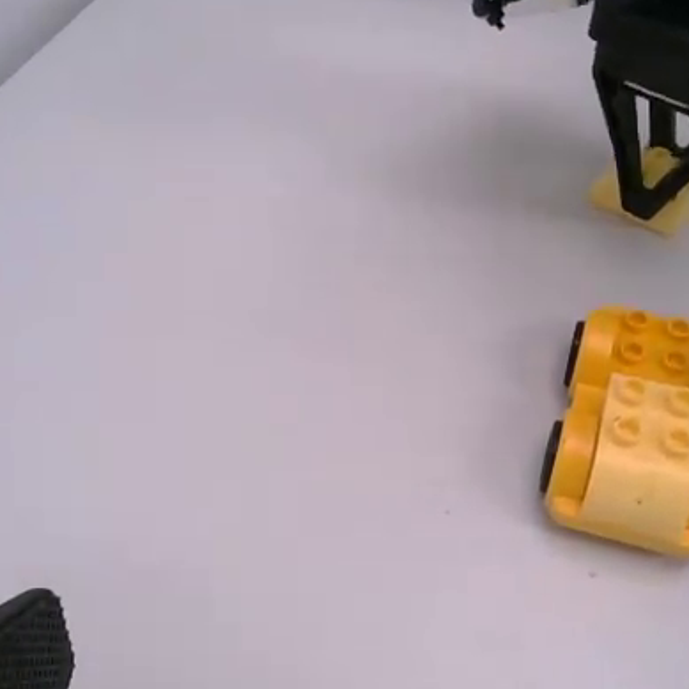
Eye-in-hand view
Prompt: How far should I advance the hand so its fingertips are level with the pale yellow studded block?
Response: 4.6 inches

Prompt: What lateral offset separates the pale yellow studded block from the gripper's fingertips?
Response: right: 3.1 inches

